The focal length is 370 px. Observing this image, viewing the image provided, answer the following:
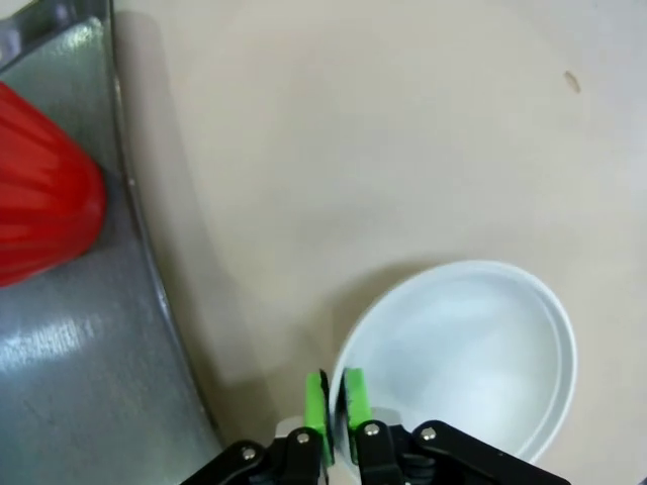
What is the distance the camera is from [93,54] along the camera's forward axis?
0.152 meters

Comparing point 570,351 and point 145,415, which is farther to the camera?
point 145,415

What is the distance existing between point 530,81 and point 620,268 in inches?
5.02

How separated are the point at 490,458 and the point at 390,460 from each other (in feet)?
0.083

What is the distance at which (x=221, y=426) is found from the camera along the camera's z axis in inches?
6.62

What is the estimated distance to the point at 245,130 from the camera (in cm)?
16.1

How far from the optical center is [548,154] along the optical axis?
0.170 metres

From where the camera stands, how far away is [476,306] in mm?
139

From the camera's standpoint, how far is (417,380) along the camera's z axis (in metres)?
0.144

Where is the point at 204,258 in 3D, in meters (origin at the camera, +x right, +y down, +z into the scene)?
(-0.051, 0.004, 0.163)

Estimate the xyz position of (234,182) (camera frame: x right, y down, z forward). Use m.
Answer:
(-0.037, -0.031, 0.162)

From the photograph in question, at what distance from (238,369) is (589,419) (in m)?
0.225

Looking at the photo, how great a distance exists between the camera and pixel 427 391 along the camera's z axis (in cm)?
14.5

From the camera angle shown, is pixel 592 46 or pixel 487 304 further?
pixel 592 46

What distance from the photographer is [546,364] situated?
139 millimetres

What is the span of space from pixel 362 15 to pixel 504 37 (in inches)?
3.37

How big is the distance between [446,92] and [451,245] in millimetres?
79

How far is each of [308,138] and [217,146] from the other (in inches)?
1.66

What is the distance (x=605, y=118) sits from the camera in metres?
0.173

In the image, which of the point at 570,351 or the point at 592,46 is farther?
the point at 592,46

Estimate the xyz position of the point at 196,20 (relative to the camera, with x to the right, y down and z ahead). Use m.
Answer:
(-0.061, -0.118, 0.156)
